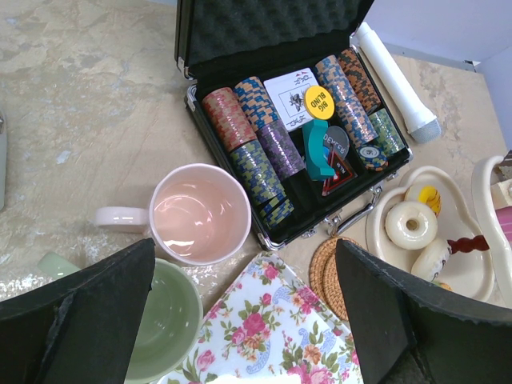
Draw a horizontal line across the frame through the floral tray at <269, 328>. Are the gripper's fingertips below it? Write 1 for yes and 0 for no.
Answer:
0.
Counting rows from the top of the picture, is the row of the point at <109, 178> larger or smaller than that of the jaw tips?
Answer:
Smaller.
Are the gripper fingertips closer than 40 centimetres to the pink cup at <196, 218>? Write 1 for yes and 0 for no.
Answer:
1
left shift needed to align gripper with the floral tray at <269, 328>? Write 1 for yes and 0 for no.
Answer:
0
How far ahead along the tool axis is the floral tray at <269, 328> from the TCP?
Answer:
Roughly 4.1 centimetres.
